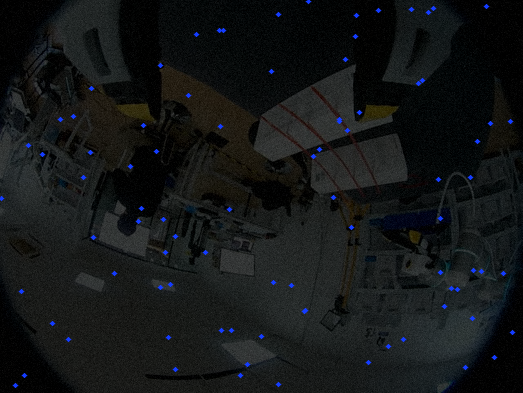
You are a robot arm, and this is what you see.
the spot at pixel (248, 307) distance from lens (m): 3.15
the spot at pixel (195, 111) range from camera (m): 1.43
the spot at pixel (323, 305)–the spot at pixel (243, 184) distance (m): 2.35
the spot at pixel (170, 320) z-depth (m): 2.03
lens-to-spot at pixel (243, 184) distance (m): 2.85
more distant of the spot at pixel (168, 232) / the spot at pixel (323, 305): spot at pixel (168, 232)
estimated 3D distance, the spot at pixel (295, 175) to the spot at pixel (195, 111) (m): 1.51
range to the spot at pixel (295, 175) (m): 2.28
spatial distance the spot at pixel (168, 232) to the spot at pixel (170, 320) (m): 3.46
